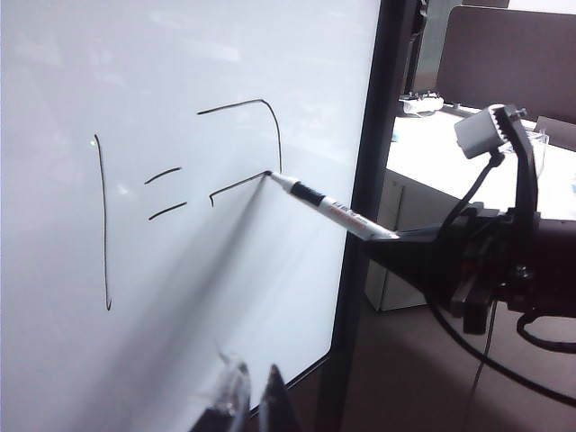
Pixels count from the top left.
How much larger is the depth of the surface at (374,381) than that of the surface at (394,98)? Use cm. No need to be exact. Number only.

95

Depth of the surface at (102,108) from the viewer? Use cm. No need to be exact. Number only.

24

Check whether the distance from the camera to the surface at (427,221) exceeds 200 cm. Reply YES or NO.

NO

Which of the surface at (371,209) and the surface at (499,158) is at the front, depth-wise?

surface at (499,158)

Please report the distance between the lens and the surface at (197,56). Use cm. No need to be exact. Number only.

27

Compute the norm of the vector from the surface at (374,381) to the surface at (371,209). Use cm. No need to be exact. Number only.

106

